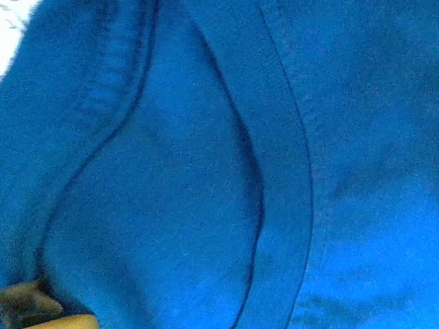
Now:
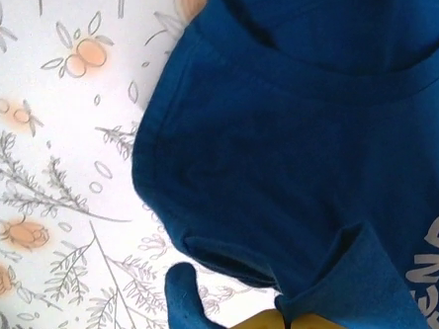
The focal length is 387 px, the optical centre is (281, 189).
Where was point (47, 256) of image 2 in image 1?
out of view
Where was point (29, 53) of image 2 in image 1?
out of view
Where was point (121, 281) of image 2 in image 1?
out of view
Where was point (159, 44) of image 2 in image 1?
out of view
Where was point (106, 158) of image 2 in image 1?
out of view
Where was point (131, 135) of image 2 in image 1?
out of view
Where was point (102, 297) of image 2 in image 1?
out of view
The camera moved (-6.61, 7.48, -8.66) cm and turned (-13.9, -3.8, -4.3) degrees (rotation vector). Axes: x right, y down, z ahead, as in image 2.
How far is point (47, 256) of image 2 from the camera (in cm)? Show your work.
Match in image 1: out of view, so can't triangulate
Estimated depth ~ 21.8 cm
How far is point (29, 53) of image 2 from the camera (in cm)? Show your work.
Match in image 1: out of view, so can't triangulate
Estimated depth ~ 17.3 cm
